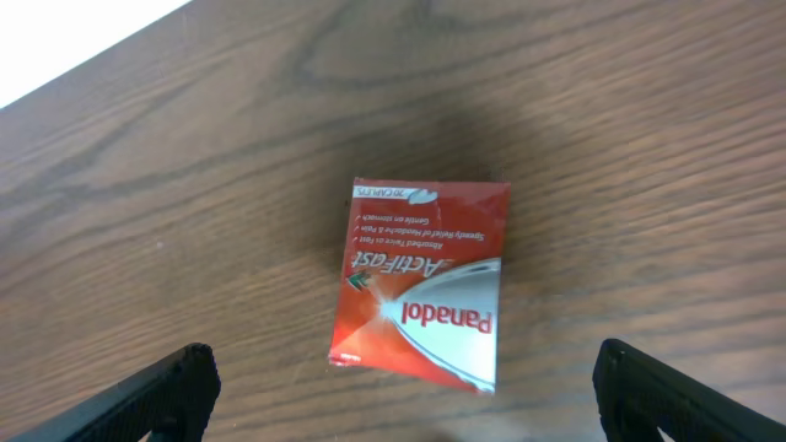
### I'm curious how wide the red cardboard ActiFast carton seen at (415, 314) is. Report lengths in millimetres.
68 mm

